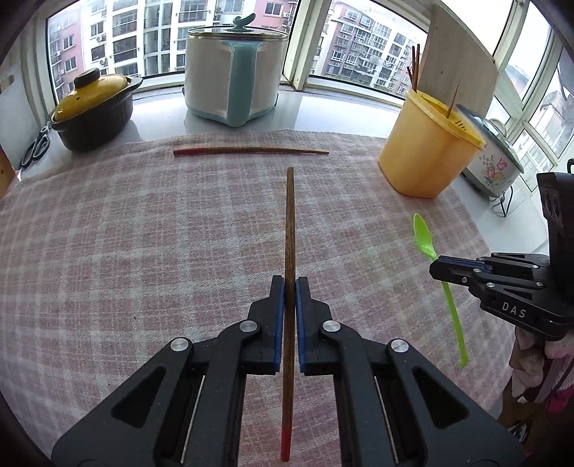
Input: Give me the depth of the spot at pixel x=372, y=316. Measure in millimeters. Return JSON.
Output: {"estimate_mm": 190}
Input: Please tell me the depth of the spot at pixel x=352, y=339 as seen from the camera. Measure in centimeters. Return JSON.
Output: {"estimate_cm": 6.9}
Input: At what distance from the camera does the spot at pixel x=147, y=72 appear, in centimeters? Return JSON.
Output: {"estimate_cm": 34.2}
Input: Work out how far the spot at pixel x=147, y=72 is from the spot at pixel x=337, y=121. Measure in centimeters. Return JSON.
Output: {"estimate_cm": 45.7}
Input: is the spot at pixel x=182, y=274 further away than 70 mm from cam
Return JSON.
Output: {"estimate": true}
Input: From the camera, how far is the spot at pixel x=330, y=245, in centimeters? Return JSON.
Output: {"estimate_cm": 22.7}
